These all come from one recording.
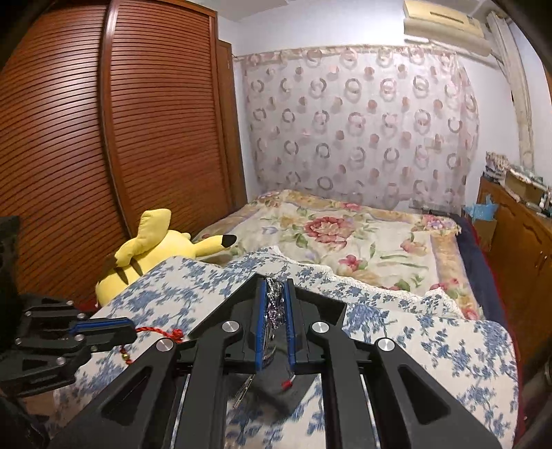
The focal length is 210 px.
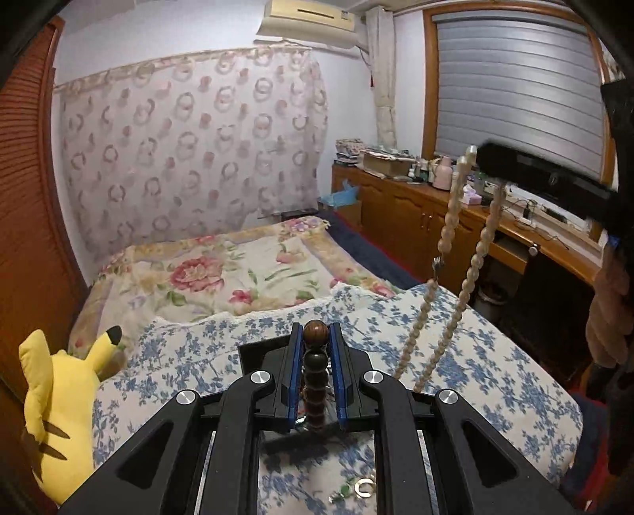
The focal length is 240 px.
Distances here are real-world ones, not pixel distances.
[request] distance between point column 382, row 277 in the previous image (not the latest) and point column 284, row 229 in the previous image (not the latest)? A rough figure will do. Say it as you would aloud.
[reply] fifty-five centimetres
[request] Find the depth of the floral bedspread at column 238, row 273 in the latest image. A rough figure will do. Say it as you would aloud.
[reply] one hundred one centimetres
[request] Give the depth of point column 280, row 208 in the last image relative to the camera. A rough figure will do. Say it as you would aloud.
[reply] two hundred thirteen centimetres
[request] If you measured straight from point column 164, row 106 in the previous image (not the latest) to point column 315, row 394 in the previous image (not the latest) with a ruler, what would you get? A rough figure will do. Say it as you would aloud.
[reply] one hundred twelve centimetres
